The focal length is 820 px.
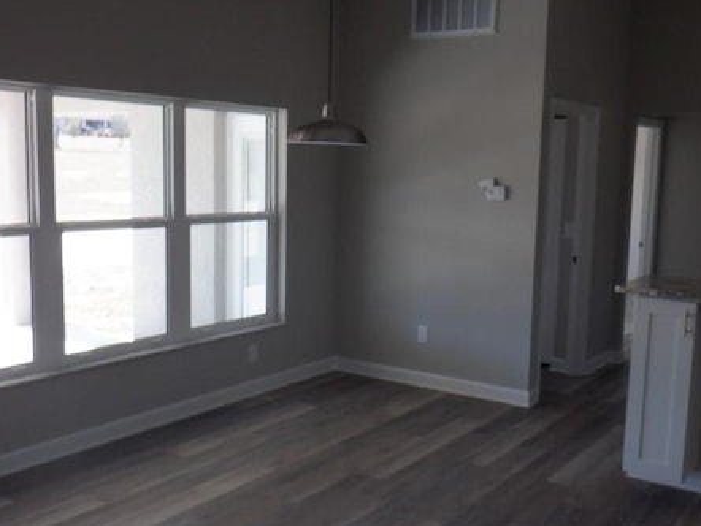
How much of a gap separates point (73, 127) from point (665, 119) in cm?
537

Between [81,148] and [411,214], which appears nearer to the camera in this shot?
[81,148]

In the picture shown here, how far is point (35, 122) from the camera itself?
4322mm

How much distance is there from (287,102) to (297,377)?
202 cm

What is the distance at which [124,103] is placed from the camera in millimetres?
4858

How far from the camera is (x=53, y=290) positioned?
4490mm

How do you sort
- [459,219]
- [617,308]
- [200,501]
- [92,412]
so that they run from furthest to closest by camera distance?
1. [617,308]
2. [459,219]
3. [92,412]
4. [200,501]

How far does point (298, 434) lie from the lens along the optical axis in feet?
16.3

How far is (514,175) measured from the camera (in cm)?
552

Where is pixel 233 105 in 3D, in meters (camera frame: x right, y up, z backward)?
(-0.76, 1.03, -5.45)

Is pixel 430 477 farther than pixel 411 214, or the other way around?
pixel 411 214

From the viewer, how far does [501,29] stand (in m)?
5.46

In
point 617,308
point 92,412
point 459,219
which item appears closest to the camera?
point 92,412

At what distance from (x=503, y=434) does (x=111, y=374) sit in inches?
93.1

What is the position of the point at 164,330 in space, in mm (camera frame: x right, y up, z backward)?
(-1165, -423, -5227)

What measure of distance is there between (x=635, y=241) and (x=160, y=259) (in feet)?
16.0

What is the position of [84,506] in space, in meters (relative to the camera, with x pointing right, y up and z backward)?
(-1.25, -1.14, -3.92)

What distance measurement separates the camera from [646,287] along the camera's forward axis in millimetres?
4127

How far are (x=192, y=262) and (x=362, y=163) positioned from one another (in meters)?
1.61

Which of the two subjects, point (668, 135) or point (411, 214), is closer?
point (411, 214)

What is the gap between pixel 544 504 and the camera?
158 inches

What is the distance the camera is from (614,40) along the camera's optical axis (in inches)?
248

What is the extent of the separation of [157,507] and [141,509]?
0.24 feet
